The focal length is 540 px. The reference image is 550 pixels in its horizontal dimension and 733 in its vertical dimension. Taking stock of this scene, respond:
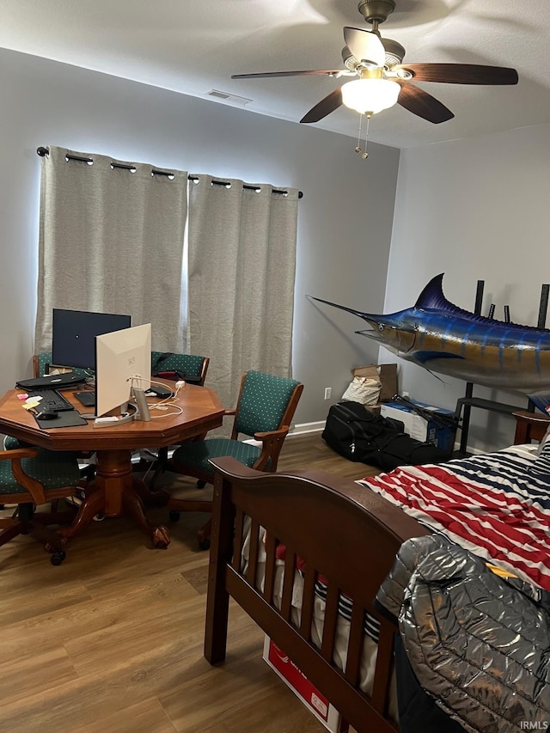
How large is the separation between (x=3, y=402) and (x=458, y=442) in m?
3.48

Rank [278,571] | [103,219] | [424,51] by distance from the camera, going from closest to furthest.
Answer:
[278,571]
[424,51]
[103,219]

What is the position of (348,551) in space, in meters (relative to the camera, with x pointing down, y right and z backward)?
(0.45, 0.18, -1.31)

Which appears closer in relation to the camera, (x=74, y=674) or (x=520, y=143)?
(x=74, y=674)

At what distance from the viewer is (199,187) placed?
3.78 metres

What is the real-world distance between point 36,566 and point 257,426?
1.32 metres

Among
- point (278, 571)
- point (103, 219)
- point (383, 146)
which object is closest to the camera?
point (278, 571)

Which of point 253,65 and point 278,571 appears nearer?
point 278,571

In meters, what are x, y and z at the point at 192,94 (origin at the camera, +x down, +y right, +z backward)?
(-1.87, -0.57, -3.68)

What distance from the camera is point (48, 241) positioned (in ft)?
10.8

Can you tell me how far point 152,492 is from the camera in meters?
3.19

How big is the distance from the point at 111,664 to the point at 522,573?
1462 mm

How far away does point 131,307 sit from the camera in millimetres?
3639

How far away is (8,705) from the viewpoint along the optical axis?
175cm

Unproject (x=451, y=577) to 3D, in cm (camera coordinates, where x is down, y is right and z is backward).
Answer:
(40, 33, -102)

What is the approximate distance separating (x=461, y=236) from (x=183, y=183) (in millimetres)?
2300

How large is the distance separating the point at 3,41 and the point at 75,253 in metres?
1.18

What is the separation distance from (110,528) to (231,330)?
1720mm

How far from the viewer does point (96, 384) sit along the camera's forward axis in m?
2.29

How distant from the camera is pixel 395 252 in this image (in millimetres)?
5023

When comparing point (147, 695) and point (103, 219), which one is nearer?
point (147, 695)

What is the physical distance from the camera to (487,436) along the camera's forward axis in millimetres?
4309

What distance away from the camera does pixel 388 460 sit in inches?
158
